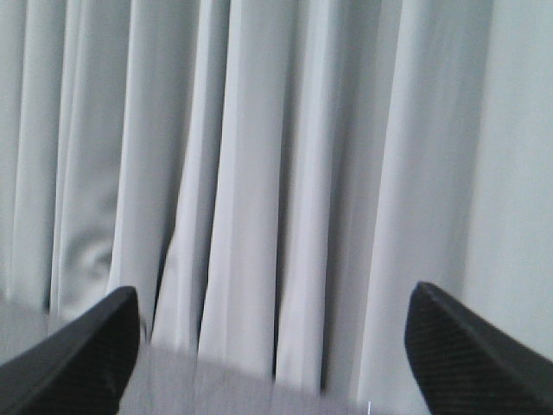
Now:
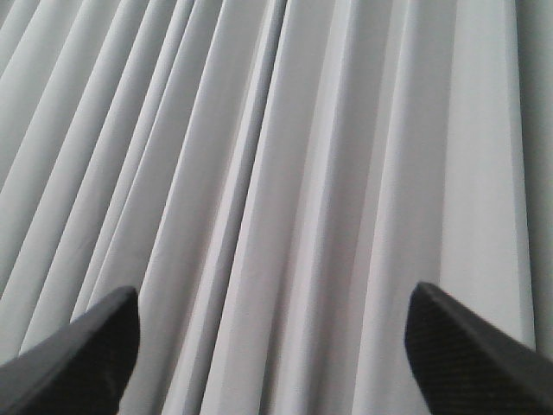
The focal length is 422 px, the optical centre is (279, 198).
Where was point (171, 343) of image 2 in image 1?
[175, 122]
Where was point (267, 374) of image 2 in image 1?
[284, 138]
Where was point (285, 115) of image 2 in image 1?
out of view
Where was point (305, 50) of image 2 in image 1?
out of view
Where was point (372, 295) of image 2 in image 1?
[408, 18]
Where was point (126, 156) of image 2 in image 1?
out of view
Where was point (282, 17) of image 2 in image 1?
out of view
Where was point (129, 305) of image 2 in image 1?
on the gripper
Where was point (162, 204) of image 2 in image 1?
out of view
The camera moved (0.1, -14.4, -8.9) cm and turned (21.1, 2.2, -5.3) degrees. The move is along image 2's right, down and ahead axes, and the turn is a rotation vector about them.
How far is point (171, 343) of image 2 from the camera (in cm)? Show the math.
Same point in image 1: (175, 122)
Lens distortion: small
Corrected for the turn = (175, 122) rotated by (-21.1, -2.2, 5.3) degrees = (158, 269)
Shift in y = 269 - 343 = -74 px
Pixels from centre = 269 - 198 = 71 px
Depth = (focal length * move down - pixels from centre * move ahead) / shift = (422 * (-14.4) - 71 * (-8.9)) / (-74) = (-6076.8 - (-631.9)) / (-74) = -5444.9 / (-74) = 73.6 cm
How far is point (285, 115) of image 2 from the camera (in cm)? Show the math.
Same point in image 1: out of view, so can't triangulate
Depth ≈ 76.6 cm
